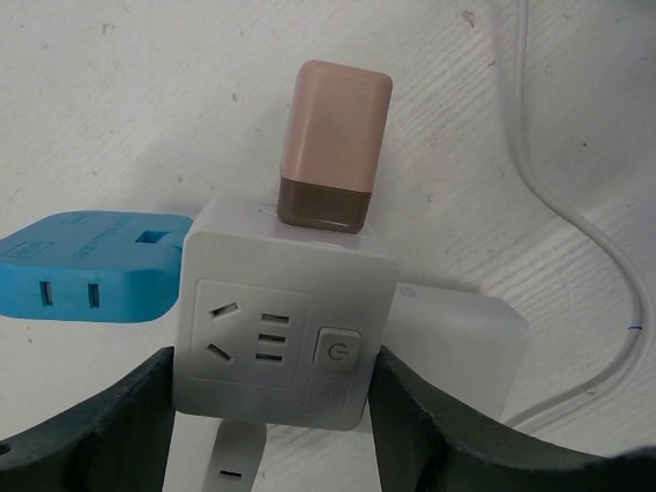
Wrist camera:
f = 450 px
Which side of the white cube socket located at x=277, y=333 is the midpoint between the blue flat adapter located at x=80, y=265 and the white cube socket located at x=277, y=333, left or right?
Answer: left
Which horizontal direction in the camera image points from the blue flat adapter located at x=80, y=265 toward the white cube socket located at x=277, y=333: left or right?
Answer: right
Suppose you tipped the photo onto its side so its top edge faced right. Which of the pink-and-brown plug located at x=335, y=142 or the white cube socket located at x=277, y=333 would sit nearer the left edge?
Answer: the white cube socket
